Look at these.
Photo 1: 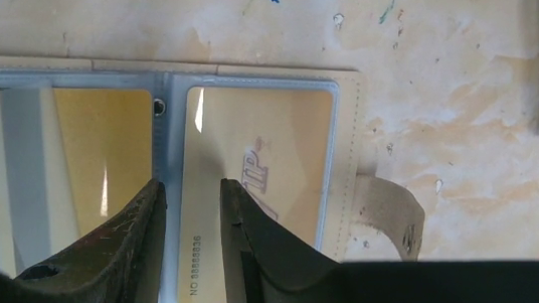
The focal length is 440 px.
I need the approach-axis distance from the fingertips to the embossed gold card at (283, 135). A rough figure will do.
Around 24 mm.
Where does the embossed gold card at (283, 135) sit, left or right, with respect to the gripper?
Right.
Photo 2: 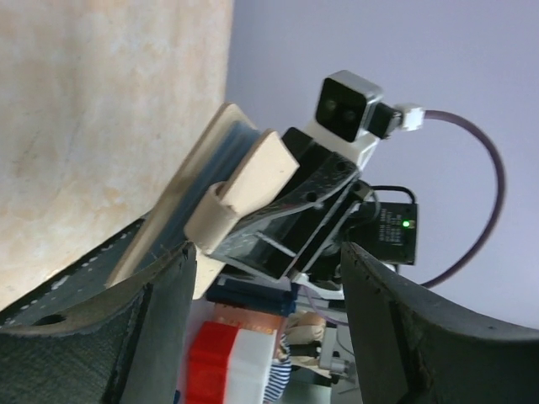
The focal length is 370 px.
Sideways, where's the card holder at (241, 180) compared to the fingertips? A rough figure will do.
Left 12 mm.
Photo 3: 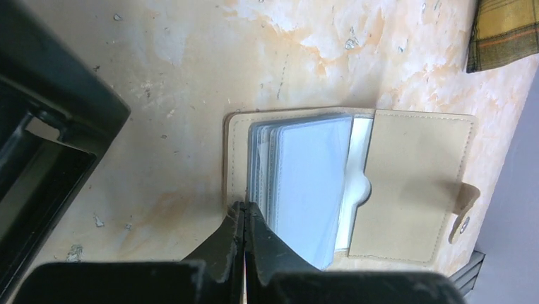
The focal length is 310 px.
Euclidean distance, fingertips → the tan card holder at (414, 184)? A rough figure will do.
Around 113 mm.
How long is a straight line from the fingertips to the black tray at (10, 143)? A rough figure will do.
Around 105 mm.
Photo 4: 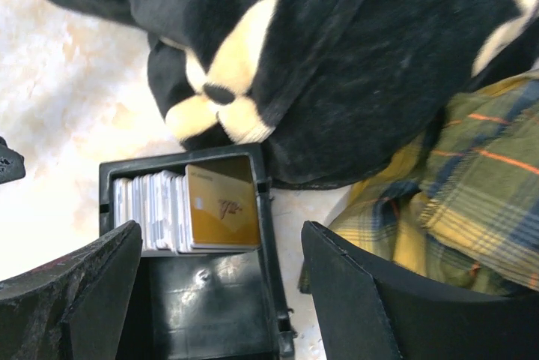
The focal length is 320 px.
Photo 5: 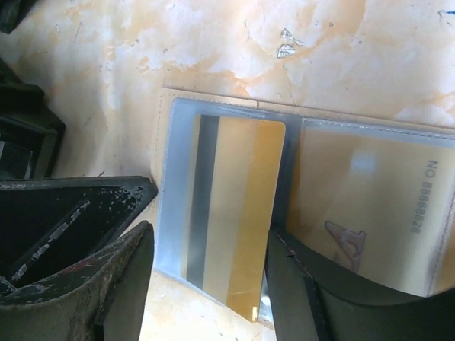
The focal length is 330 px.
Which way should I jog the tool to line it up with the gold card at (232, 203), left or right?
Right.
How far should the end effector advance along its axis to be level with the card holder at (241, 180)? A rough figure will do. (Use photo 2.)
Around 37 mm.
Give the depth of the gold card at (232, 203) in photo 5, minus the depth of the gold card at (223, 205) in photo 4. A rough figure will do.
-99 mm.
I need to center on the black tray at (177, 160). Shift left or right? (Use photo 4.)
Left.
